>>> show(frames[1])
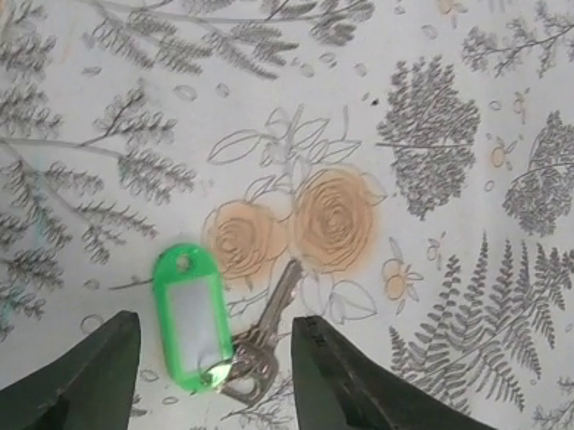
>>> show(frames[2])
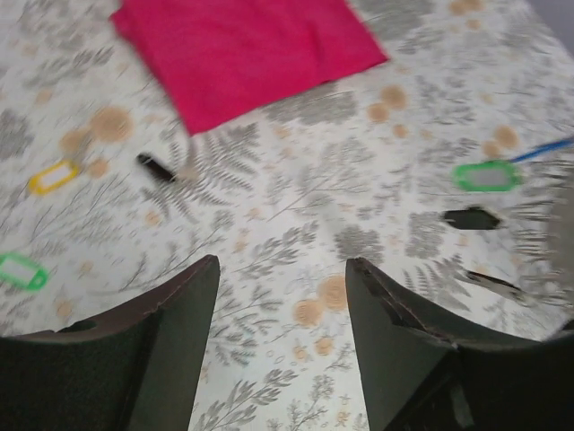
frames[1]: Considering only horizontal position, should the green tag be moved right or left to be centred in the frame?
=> right
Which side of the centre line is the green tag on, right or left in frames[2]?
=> left
